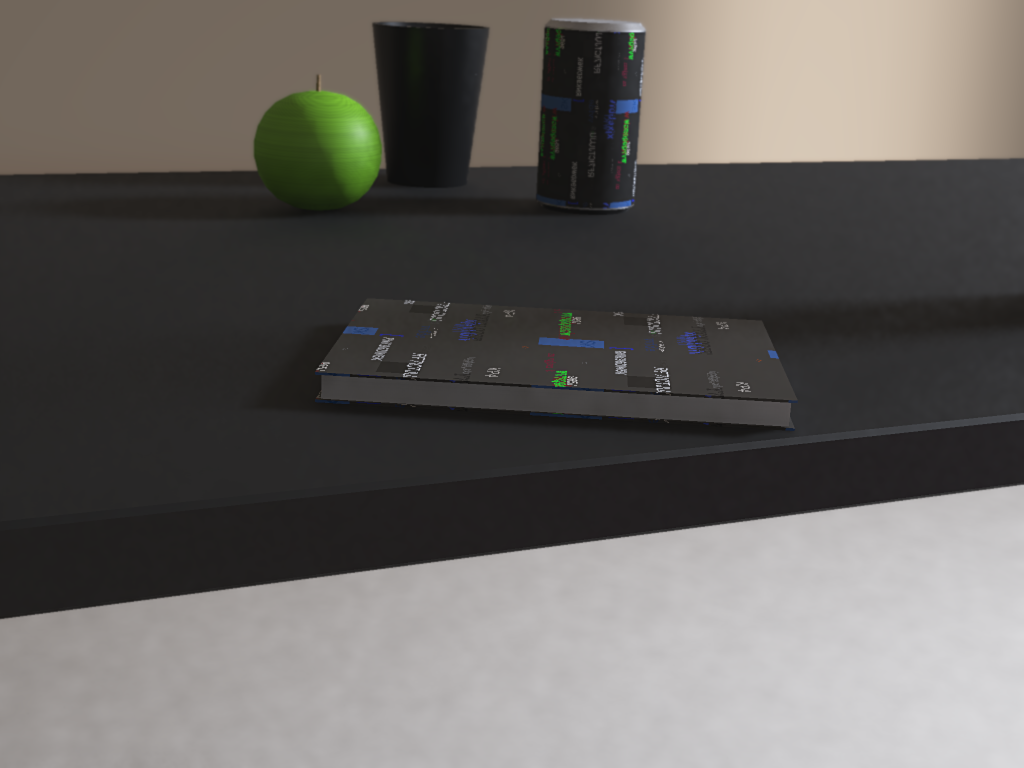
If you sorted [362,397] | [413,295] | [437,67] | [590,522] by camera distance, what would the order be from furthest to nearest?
[437,67] > [413,295] > [362,397] > [590,522]

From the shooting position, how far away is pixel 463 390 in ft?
1.672

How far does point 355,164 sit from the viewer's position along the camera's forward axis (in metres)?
0.862

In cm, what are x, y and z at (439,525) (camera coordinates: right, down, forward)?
(-2.3, 4.5, 44.9)

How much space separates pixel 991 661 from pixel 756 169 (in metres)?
1.398

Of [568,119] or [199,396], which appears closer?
[199,396]

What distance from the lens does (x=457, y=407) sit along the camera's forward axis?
1.676 feet

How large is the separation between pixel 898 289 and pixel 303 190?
0.359 meters

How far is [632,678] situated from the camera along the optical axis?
2173mm

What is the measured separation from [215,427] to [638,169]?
714 mm

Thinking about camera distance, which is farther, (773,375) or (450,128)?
(450,128)

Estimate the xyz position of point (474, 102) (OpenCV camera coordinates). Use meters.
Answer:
(-0.027, -0.199, 0.998)

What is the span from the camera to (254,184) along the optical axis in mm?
982

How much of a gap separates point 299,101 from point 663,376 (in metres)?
0.421

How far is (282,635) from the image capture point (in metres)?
2.260

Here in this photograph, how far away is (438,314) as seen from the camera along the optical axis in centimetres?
60.0

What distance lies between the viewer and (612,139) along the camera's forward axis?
90.7 centimetres

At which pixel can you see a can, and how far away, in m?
(590, 115), 0.900 m
